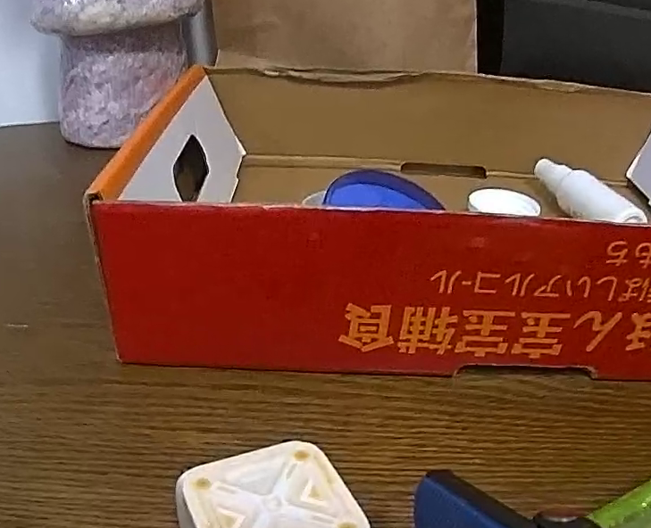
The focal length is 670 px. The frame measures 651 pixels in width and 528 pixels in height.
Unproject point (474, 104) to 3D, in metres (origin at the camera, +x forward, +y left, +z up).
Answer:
(0.426, -0.101, 0.105)

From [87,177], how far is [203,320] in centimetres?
23.9

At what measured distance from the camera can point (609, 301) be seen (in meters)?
0.232

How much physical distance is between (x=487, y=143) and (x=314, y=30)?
0.156 meters

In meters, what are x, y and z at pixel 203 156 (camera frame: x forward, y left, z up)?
(0.355, 0.065, 0.059)

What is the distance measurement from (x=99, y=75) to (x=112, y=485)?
13.72 inches

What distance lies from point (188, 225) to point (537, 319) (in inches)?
5.07

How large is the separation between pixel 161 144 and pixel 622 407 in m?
0.228

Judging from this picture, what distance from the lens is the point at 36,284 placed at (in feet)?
0.993

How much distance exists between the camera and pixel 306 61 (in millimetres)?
497

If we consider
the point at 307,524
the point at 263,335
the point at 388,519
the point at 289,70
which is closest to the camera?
the point at 307,524

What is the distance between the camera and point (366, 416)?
23.2cm

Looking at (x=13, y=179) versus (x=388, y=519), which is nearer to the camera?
(x=388, y=519)

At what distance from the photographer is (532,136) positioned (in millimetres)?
434

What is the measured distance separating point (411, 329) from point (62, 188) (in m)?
0.276

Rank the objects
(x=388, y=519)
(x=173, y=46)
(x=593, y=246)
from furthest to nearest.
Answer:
(x=173, y=46) → (x=593, y=246) → (x=388, y=519)

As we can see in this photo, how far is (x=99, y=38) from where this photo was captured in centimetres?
44.2

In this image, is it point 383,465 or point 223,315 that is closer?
point 383,465

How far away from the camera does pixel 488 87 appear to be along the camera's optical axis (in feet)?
1.376

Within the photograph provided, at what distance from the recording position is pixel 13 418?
0.220 m

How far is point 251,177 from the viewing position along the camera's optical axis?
0.423 meters

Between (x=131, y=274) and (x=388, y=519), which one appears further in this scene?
(x=131, y=274)

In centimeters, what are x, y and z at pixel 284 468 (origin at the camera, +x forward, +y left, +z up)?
(16.5, 1.0, -5.2)
